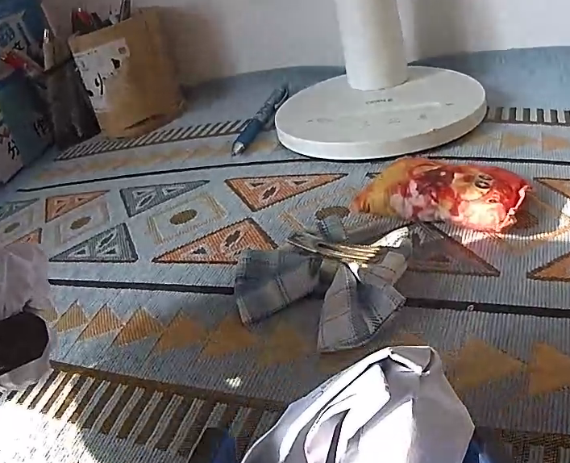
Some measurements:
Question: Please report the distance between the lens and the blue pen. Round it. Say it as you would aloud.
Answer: forty centimetres

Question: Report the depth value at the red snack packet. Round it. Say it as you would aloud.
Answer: twenty-three centimetres

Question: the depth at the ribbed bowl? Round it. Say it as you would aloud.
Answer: not visible

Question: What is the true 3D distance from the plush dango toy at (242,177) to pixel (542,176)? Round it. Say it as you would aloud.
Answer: not visible

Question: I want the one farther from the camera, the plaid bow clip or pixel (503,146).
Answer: pixel (503,146)

